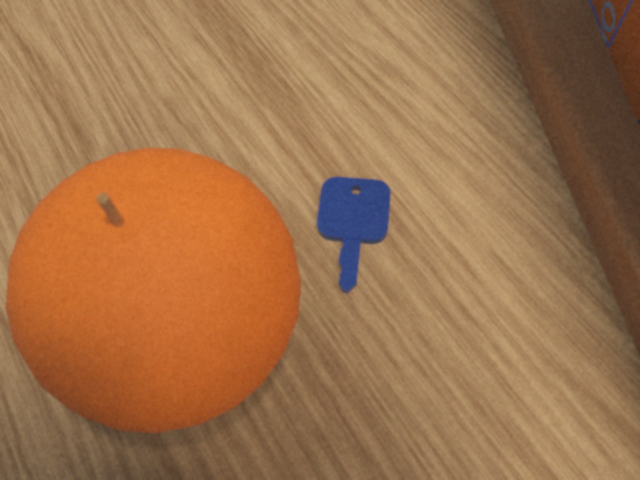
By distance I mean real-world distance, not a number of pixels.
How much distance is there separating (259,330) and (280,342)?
12 millimetres

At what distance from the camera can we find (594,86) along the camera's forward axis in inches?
8.42

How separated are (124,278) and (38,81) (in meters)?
0.164

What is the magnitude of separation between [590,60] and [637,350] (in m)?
0.108

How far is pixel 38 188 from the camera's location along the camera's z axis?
0.223m

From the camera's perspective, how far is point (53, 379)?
134 mm

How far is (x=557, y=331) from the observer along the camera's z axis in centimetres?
18.8

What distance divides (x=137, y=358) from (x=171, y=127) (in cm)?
13.0

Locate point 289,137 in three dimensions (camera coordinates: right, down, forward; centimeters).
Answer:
(-1.2, -4.0, 23.0)

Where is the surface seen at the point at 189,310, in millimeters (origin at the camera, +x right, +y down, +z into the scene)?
(-28, 15, 128)

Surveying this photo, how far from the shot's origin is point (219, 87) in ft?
0.801

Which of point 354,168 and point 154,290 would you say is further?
point 354,168

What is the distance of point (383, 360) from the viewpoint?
18.6cm

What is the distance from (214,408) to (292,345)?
0.049 metres

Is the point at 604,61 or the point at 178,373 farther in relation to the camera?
the point at 604,61

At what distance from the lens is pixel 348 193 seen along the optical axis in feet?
0.696

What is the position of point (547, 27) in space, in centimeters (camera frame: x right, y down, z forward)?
(8.9, -8.3, 22.9)

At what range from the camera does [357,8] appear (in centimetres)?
26.4

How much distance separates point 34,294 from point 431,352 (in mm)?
116

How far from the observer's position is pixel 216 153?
0.747 ft

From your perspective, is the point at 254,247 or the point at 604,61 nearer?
the point at 254,247
